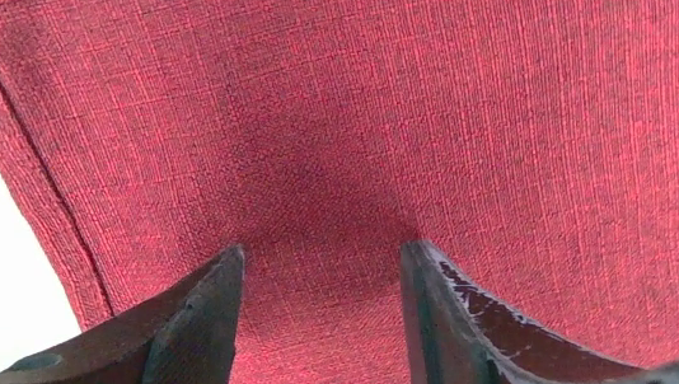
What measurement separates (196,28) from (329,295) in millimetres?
81

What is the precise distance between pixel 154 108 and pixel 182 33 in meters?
0.020

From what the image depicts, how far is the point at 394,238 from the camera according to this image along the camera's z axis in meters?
0.153

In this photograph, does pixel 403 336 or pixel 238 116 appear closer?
pixel 238 116

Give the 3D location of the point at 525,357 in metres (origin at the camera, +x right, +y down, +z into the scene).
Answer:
(0.026, 0.023, 0.076)

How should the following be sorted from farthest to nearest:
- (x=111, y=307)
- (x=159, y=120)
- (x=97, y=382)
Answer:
1. (x=111, y=307)
2. (x=159, y=120)
3. (x=97, y=382)

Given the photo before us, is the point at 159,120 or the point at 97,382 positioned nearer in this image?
the point at 97,382

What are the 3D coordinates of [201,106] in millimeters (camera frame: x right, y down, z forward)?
(-34, -21, 134)

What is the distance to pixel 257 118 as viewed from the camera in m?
0.136

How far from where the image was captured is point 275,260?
0.504 feet

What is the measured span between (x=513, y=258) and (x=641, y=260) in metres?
0.038

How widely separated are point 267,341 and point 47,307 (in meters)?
0.064

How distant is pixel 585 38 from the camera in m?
0.131

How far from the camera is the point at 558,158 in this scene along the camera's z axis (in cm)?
14.4

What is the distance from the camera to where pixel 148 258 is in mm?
152

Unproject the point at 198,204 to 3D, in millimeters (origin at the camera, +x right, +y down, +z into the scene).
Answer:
(-37, 3, 145)

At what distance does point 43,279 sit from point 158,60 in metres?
0.074

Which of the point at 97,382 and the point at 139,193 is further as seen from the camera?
the point at 139,193

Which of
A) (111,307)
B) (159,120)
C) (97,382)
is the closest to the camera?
(97,382)

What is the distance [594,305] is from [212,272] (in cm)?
11.4

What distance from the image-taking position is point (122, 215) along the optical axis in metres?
0.146

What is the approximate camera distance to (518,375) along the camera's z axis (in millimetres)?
66

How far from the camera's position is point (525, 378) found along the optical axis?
6.3 centimetres
